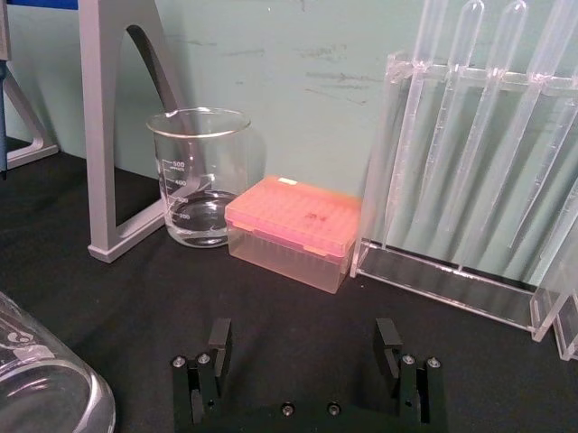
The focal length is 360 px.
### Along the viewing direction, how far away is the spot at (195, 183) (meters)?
0.31 m.

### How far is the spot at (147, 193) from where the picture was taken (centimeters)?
44 cm.

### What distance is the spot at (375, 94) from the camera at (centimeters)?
31 cm.

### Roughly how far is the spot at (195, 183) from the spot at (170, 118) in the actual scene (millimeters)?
83 mm.

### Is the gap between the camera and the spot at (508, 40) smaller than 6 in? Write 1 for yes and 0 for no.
0

